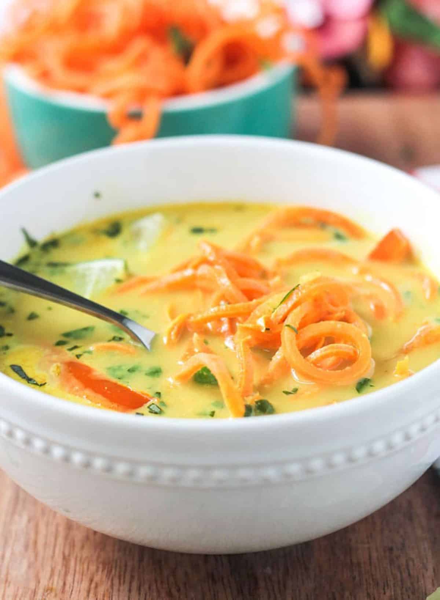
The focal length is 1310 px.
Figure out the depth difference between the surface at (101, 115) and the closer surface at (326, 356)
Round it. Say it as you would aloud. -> fifteen centimetres
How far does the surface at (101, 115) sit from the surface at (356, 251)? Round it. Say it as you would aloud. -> fourteen centimetres
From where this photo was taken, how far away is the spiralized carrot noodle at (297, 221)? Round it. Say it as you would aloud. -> forty-seven centimetres
